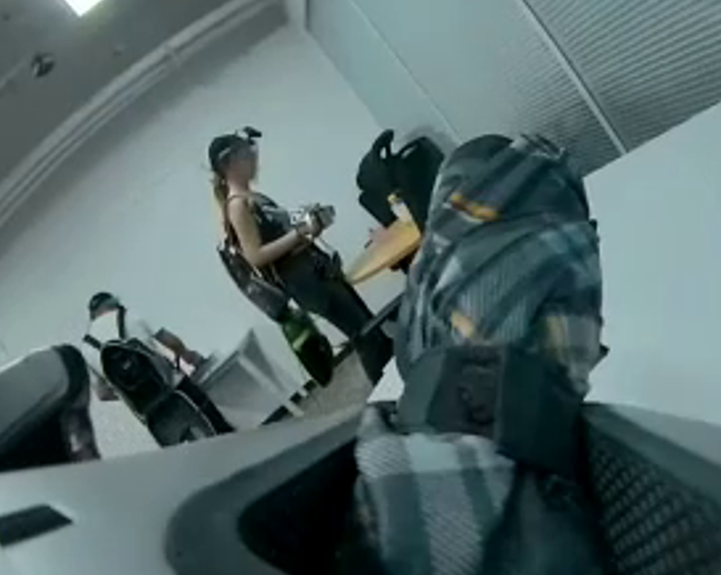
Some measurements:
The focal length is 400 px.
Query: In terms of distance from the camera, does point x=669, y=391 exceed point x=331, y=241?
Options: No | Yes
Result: No
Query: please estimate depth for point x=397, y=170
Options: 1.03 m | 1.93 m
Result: 1.03 m
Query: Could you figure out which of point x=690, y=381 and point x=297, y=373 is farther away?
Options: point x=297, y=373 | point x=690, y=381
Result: point x=297, y=373
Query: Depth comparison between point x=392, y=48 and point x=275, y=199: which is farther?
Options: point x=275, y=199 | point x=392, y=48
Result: point x=275, y=199
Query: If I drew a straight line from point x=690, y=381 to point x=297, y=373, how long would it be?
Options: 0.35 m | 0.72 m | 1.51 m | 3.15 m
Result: 3.15 m
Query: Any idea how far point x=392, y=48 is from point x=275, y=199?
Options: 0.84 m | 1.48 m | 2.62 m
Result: 1.48 m
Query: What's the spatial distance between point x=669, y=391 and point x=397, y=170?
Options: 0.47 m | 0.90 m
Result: 0.90 m
